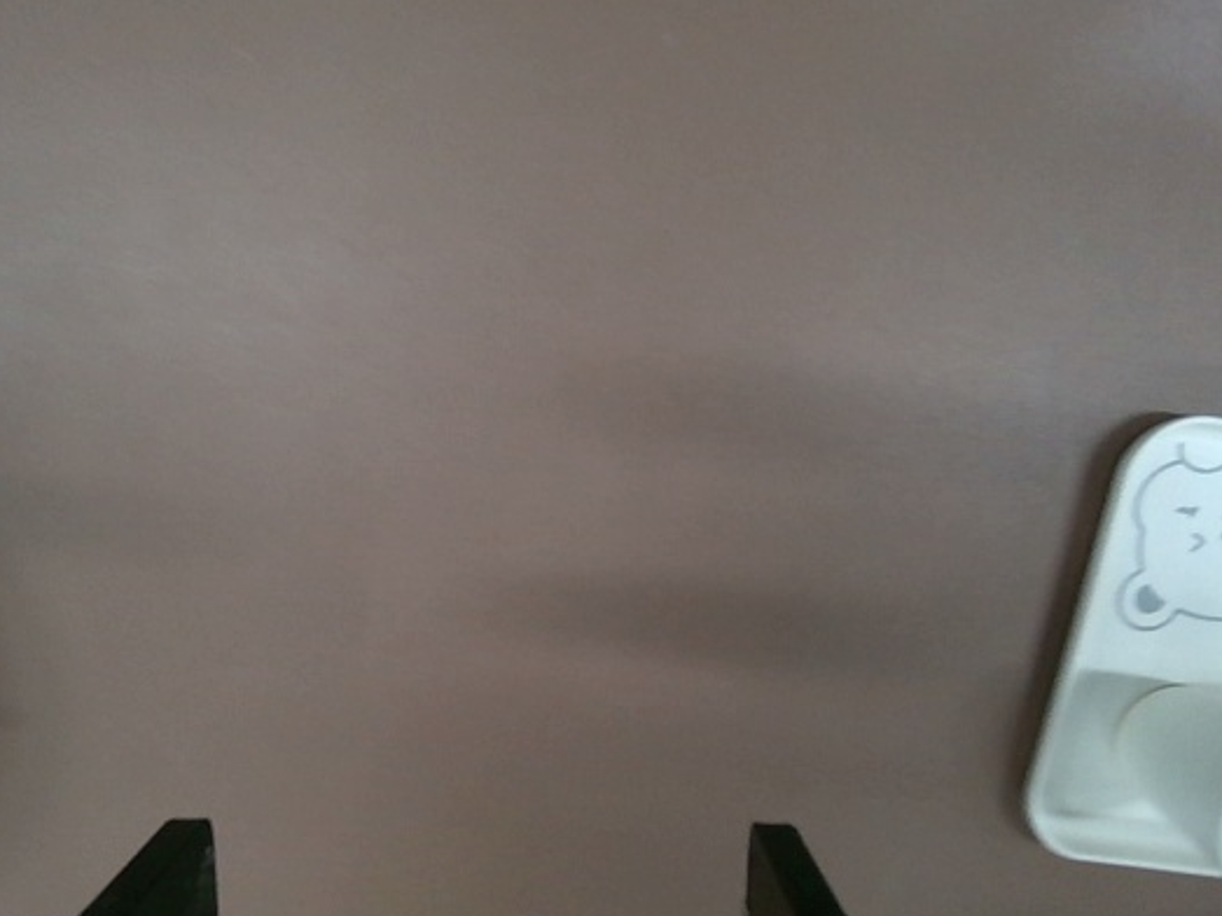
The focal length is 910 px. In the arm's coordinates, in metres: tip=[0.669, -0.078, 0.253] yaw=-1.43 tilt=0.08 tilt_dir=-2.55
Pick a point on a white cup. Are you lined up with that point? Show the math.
White cup: at (1197, 746)
Spot straight below the gripper: (495, 572)
Error right in the image ~ 0.304 m
Error up in the image ~ -0.073 m
Image right, in the arm's axes = (cos(yaw), sin(yaw)) = (cos(-1.43), sin(-1.43)) = (0.140, -0.990)
Image up, in the arm's axes = (-sin(yaw), cos(yaw)) = (0.990, 0.140)
Move = error right * image right + error up * image up = 0.304 * (0.140, -0.990) + (-0.073) * (0.990, 0.140) = (-0.030, -0.311) m
New position = tip + move = (0.669, -0.078) + (-0.030, -0.311) = (0.639, -0.389) m
Length of the move = sqrt((-0.030)**2 + (-0.311)**2) = 0.312 m
Lined up (within 0.02 m)? 0.312 >= 0.02, so no
